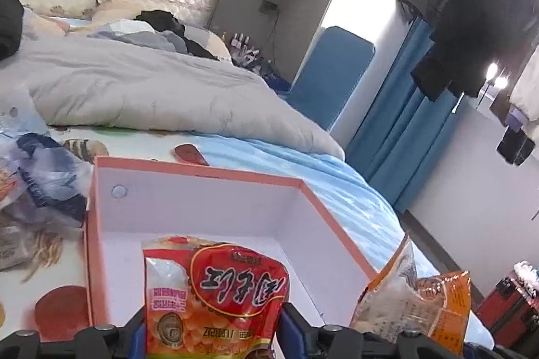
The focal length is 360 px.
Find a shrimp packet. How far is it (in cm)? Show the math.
Position in the image: (213, 297)
Opposite edges: (145, 297), (284, 301)
Span in pixels = sqrt((284 - 145)^2 + (301 - 297)^2) = 139 px
Actual span ≈ 5.3 cm
Depth = focal length * actual span / span in pixels = 360 * 5.3 / 139 = 13.7 cm
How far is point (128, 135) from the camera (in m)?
0.696
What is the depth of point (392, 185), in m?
2.133
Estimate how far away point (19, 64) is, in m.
0.593
